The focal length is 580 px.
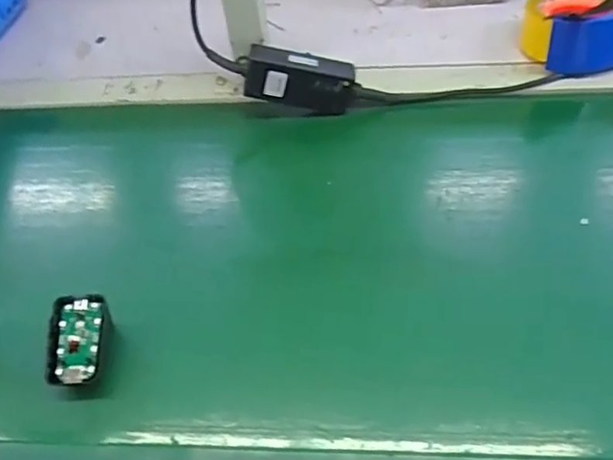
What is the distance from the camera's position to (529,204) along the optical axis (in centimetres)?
67.4

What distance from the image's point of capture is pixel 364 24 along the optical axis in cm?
77.3

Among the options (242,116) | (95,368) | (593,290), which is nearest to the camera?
(95,368)

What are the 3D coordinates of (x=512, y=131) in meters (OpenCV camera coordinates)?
(0.237, -0.113, 0.671)

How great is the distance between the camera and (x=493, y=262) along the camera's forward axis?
0.705m

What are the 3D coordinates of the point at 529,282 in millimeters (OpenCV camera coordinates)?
(259, 61, 675)

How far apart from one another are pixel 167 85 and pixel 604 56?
0.506m

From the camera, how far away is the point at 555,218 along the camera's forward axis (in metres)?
0.651

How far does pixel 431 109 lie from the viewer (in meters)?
0.676

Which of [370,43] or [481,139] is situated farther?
[370,43]

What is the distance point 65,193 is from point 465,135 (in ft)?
1.487

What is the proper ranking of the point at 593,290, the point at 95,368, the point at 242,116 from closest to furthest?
the point at 95,368 < the point at 593,290 < the point at 242,116

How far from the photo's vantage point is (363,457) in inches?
15.59

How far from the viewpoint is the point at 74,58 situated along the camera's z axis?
781 millimetres

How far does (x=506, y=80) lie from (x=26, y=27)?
66.8cm

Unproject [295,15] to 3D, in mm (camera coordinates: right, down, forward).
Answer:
(-15, -294, 796)

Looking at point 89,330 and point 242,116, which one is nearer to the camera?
point 89,330

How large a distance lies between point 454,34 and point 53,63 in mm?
525

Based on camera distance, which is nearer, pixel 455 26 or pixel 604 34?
pixel 604 34

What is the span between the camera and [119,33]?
0.817m

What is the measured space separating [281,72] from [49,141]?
34.0cm

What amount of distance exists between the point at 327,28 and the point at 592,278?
45.2 centimetres

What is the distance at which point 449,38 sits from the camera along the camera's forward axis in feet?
2.433
